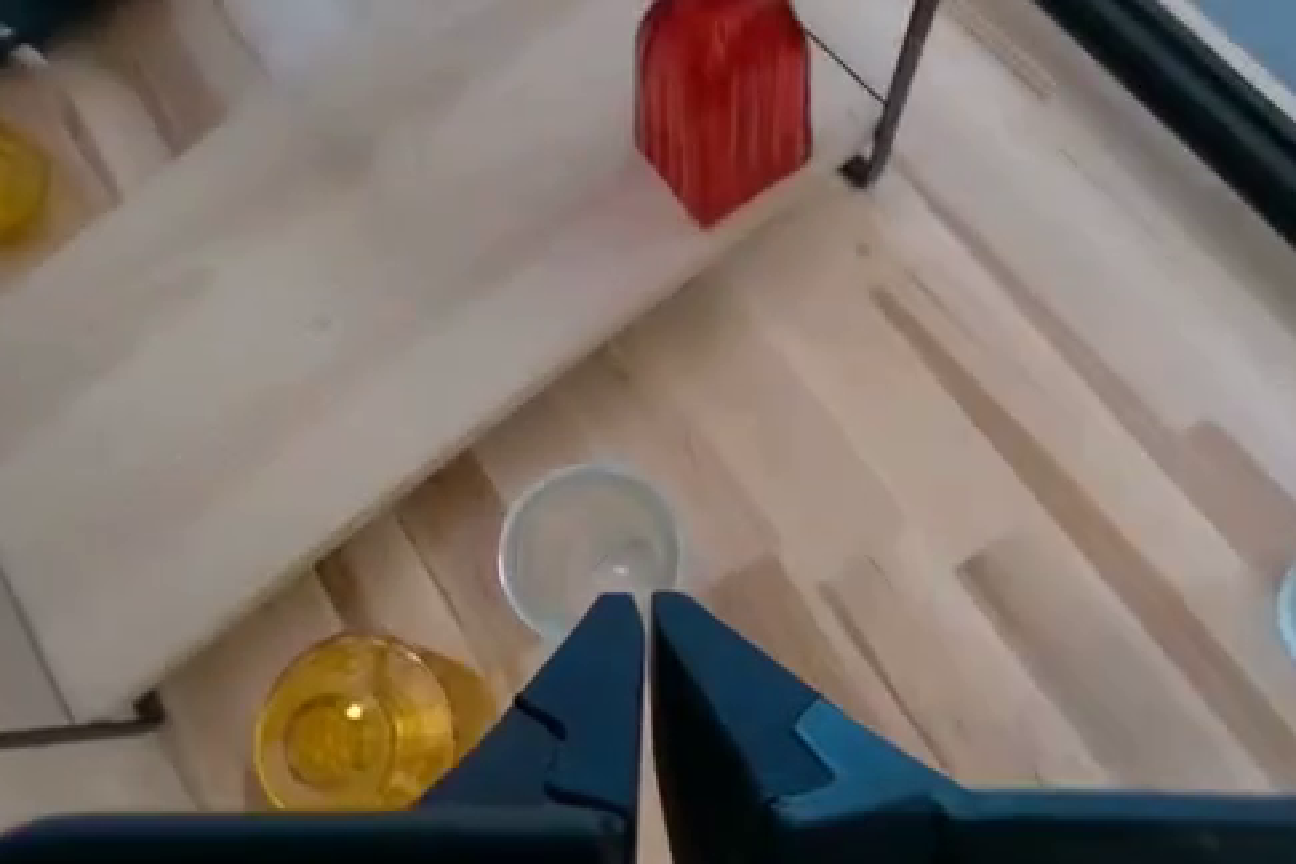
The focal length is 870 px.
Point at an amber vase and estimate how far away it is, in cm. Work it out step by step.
Location: (348, 721)
Edge pixels: (257, 721), (454, 721)
Size in pixels = 454 - 257 = 197 px
Physical size: about 6.3 cm
Depth = focal length * physical size / size in pixels = 870 * 6.3 / 197 = 27.8 cm
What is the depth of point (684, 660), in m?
0.084
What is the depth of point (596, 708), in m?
0.073
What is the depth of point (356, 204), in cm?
37.5
